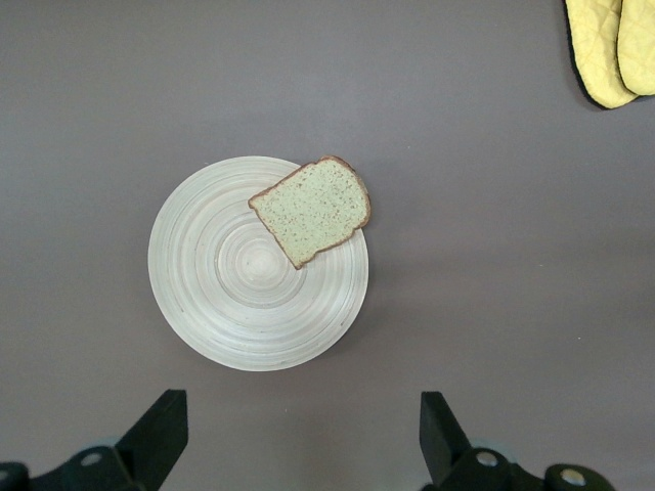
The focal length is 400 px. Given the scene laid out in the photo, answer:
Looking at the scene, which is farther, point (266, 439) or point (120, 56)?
point (266, 439)

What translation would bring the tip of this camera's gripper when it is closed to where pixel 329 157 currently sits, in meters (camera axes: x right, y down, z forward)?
(0.008, -0.175, 0.318)

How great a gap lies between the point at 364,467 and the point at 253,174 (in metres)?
0.49

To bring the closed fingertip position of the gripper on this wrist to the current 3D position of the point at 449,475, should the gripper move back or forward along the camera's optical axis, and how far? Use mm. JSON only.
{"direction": "back", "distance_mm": 63}

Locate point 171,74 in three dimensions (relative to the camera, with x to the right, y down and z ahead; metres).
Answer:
(-0.214, -0.237, 0.530)

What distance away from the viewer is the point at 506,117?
53.7 cm

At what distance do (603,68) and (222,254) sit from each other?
562 mm

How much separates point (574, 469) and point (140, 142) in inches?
23.21

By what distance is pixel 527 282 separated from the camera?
574mm

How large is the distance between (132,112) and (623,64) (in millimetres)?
641

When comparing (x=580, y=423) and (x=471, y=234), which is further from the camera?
(x=580, y=423)

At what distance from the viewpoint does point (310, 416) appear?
615 millimetres

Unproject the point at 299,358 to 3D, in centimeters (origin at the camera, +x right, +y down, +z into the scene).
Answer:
(-4.4, 15.4, 56.2)

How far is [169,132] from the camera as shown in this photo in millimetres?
544

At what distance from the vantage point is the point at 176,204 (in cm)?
53.1

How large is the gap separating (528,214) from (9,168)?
0.73 metres

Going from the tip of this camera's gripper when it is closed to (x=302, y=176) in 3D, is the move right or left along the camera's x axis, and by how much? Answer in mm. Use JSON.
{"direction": "left", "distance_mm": 25}

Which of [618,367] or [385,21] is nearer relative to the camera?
[385,21]

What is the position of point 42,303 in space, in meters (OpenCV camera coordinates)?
(-0.430, 0.079, 0.586)

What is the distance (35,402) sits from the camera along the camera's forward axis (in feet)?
2.01

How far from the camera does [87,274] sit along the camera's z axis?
1.898 ft

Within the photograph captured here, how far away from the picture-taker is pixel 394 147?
0.55 metres

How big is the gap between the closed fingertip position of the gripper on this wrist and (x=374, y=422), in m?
0.50

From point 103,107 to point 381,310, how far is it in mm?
480

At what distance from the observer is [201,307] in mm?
569
